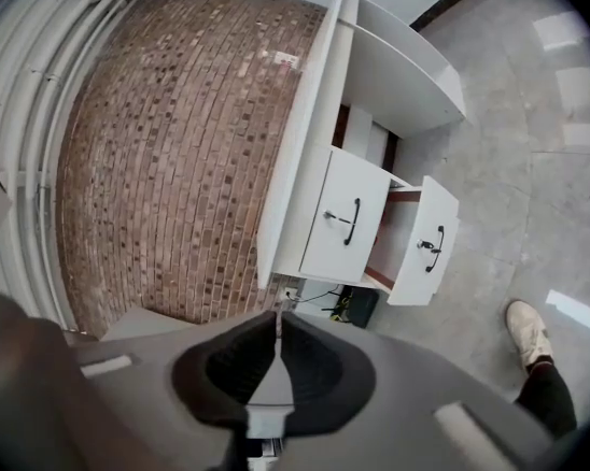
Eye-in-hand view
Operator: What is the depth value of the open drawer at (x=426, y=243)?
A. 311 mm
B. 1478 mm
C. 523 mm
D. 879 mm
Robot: A
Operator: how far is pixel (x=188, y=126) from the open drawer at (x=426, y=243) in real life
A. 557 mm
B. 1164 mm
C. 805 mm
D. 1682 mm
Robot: B
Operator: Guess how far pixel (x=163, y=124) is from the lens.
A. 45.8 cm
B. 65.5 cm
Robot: B
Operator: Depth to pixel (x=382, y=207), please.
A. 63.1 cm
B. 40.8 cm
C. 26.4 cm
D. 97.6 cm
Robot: B
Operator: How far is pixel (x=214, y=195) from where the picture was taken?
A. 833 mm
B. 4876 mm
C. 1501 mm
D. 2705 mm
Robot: A
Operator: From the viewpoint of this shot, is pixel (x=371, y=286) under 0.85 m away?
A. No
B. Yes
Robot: B
